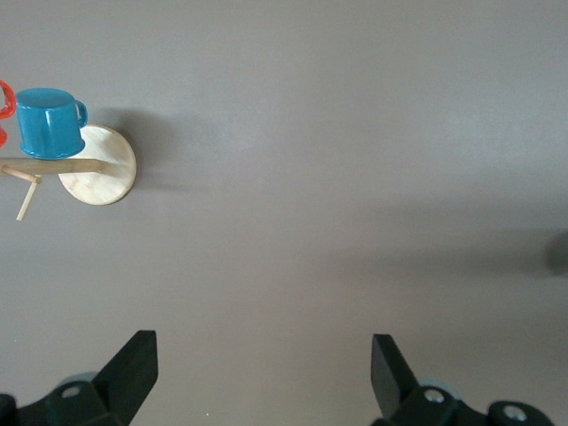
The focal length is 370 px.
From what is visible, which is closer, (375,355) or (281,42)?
(375,355)

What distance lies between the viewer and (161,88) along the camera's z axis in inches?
23.34

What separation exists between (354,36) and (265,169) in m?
0.249

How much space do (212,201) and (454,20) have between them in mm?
475

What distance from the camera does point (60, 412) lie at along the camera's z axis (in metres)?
0.099

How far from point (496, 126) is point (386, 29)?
0.232m

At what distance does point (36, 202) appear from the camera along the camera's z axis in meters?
0.630

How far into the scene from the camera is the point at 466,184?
1.936 feet

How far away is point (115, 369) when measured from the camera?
11.9 cm

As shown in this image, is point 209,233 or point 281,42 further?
point 209,233

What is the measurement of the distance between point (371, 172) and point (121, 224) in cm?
43.1

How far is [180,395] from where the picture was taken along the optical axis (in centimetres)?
66.6

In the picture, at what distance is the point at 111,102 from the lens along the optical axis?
0.600m

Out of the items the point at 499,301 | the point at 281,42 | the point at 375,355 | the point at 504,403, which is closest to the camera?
the point at 504,403

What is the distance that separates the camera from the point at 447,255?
60.7 cm

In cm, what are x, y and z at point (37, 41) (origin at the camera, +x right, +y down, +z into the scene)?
(-39.8, -27.7, 59.2)

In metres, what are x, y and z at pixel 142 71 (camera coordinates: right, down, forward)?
(-0.227, -0.228, 0.591)

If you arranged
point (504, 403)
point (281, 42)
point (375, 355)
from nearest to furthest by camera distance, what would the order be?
point (504, 403) < point (375, 355) < point (281, 42)

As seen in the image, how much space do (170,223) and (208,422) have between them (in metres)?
0.378

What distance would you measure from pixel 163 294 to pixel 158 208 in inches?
5.97

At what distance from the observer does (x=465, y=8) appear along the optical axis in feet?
1.820

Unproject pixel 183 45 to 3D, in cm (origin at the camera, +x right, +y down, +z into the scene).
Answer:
(-16.0, -26.6, 58.2)

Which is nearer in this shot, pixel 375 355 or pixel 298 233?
pixel 375 355
